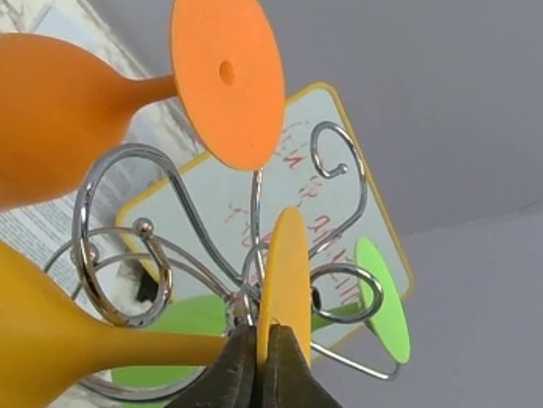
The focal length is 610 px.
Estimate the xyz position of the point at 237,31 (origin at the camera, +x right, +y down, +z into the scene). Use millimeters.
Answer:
(-13, -65, 239)

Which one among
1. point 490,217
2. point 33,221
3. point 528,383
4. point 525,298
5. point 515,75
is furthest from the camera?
point 490,217

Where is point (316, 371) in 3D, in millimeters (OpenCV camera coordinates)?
(77, 286, 1019)

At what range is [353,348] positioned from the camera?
3.306ft

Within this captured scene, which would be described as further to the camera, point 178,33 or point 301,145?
point 301,145

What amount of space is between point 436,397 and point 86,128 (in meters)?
0.789

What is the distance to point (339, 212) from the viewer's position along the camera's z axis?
74.5 cm

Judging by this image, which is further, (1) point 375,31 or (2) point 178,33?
(1) point 375,31

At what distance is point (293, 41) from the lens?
745mm

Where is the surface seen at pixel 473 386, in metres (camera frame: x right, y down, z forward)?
(0.303, 0.273, 0.880)

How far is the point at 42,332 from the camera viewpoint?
0.139 m

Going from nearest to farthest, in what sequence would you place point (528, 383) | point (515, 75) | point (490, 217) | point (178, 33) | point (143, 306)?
point (178, 33)
point (143, 306)
point (515, 75)
point (528, 383)
point (490, 217)

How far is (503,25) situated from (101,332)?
0.660 m

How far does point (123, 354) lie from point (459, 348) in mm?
864

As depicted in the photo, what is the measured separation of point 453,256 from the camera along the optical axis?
101.2cm

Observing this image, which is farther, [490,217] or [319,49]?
[490,217]

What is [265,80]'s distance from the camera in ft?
0.825

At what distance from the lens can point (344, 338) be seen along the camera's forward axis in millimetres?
840

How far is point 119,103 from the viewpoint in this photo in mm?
261

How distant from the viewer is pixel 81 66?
0.862 feet

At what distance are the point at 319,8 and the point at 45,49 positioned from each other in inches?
19.13

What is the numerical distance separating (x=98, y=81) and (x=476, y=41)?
0.563 metres

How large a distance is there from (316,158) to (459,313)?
43.0cm
